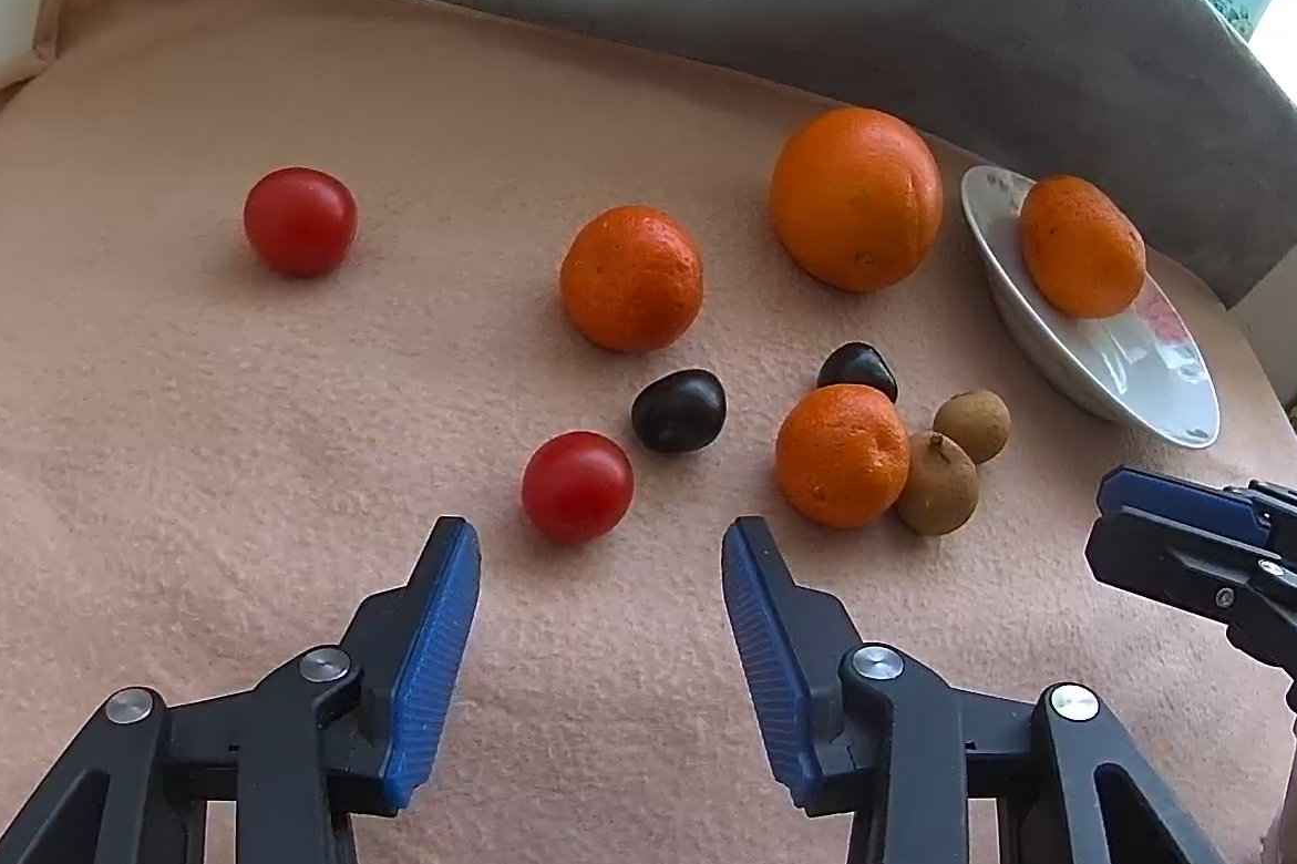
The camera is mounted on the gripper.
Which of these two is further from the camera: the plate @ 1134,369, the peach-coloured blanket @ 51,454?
The plate.
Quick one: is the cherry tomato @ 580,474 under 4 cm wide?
Yes.
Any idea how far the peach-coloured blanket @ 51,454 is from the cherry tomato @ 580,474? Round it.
13 cm.
